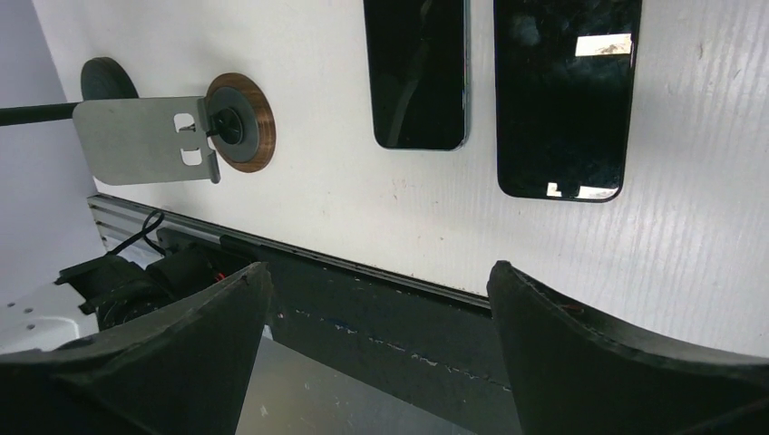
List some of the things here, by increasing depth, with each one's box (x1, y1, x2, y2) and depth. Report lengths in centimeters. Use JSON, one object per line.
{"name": "black smartphone", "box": [494, 0, 641, 202], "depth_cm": 21.4}
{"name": "black smartphone", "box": [364, 0, 467, 150], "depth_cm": 25.3}
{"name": "gray metal bracket", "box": [73, 97, 220, 185], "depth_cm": 30.6}
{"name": "round wooden disc", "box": [206, 72, 276, 173], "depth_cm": 34.7}
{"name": "black round disc", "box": [207, 86, 259, 163], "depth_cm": 36.2}
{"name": "black round disc", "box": [81, 57, 138, 100], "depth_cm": 46.0}

